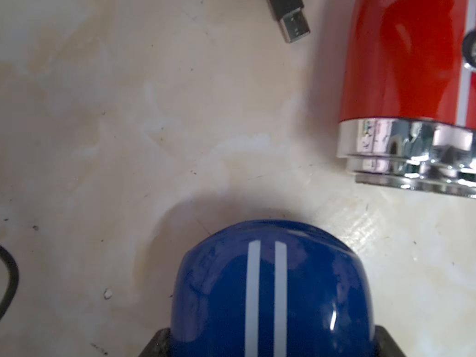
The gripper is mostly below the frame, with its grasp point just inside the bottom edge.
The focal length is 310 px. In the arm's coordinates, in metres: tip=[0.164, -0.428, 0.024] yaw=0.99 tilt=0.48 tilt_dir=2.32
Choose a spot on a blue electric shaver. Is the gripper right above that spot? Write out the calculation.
Blue electric shaver: pixel (269, 293)
Going straight down, the gripper lands at: (264, 351)
Offset right in the image ≈ -0.002 m
Offset up in the image ≈ 0.026 m
Image right, in the arm's axes = (cos(yaw), sin(yaw)) = (cos(0.99), sin(0.99)) = (0.549, 0.836)
Image up, in the arm's axes = (-sin(yaw), cos(yaw)) = (-0.836, 0.549)
Move = offset right × image right + offset up × image up = -0.002 × (0.549, 0.836) + 0.026 × (-0.836, 0.549) = (-0.023, 0.013) m
Goal = tip + move = (0.164, -0.428) + (-0.023, 0.013) = (0.141, -0.415) m
Length of the move = √((-0.023)² + 0.013²) = 0.026 m
Lined up (within 0.02 m)? 0.026 ≥ 0.02, so no
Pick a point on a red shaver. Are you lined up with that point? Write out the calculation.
Red shaver: pixel (431, 45)
Going straight down, the gripper lands at: (264, 351)
Offset right in the image ≈ 0.041 m
Offset up in the image ≈ 0.082 m
Image right, in the arm's axes = (cos(yaw), sin(yaw)) = (cos(0.99), sin(0.99)) = (0.549, 0.836)
Image up, in the arm's axes = (-sin(yaw), cos(yaw)) = (-0.836, 0.549)
Move = offset right × image right + offset up × image up = 0.041 × (0.549, 0.836) + 0.082 × (-0.836, 0.549) = (-0.046, 0.079) m
Goal = tip + move = (0.164, -0.428) + (-0.046, 0.079) = (0.118, -0.349) m
Length of the move = √((-0.046)² + 0.079²) = 0.091 m
Lined up (within 0.02 m)? 0.091 ≥ 0.02, so no
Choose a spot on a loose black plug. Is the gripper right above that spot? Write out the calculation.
Loose black plug: pixel (286, 3)
Going straight down, the gripper lands at: (264, 351)
Offset right in the image ≈ 0.009 m
Offset up in the image ≈ 0.105 m
Image right, in the arm's axes = (cos(yaw), sin(yaw)) = (cos(0.99), sin(0.99)) = (0.549, 0.836)
Image up, in the arm's axes = (-sin(yaw), cos(yaw)) = (-0.836, 0.549)
Move = offset right × image right + offset up × image up = 0.009 × (0.549, 0.836) + 0.105 × (-0.836, 0.549) = (-0.083, 0.065) m
Goal = tip + move = (0.164, -0.428) + (-0.083, 0.065) = (0.081, -0.363) m
Length of the move = √((-0.083)² + 0.065²) = 0.105 m
Lined up (within 0.02 m)? 0.105 ≥ 0.02, so no
